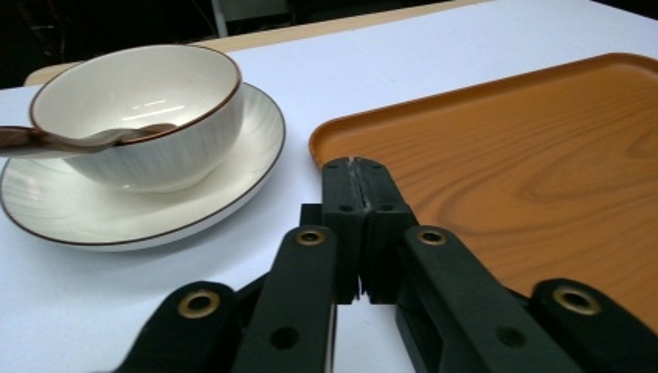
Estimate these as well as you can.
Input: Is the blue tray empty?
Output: The tray is brown, and it looks empty.
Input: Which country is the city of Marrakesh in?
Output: Morocco.
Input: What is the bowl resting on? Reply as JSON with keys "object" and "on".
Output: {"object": "bowl", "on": "plate"}
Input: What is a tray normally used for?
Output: Carrying or serving food and dishes.
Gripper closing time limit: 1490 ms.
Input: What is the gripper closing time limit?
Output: The gripper closing time limit is 1490 ms.
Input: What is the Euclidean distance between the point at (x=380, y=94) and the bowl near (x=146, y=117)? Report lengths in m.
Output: Straight line: 0.204 metres.
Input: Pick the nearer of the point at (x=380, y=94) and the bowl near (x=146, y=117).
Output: The bowl near (x=146, y=117) is in front.
